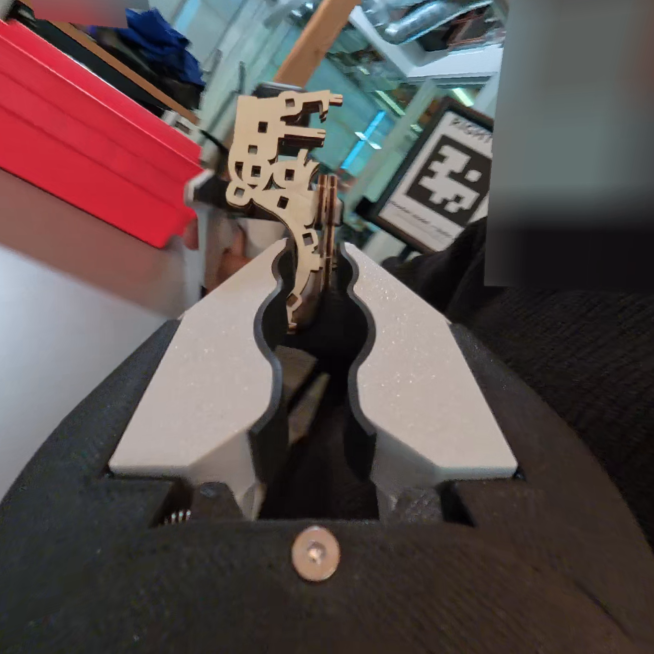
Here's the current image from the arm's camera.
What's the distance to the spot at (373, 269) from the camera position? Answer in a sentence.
The estimated depth of the spot at (373, 269) from the camera is 0.113 m.
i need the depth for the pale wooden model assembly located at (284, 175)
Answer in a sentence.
The pale wooden model assembly located at (284, 175) has a depth from the camera of 0.136 m.
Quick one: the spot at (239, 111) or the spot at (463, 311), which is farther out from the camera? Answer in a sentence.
Depth comparison of the spot at (463, 311) and the spot at (239, 111): the farther is the spot at (463, 311).
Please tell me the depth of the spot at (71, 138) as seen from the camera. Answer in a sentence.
From the viewpoint of this photo, the spot at (71, 138) is 0.341 m away.
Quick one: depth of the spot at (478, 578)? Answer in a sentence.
The image puts the spot at (478, 578) at a depth of 0.052 m.
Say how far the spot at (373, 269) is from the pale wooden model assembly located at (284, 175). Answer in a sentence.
The distance from the spot at (373, 269) to the pale wooden model assembly located at (284, 175) is 0.052 m.
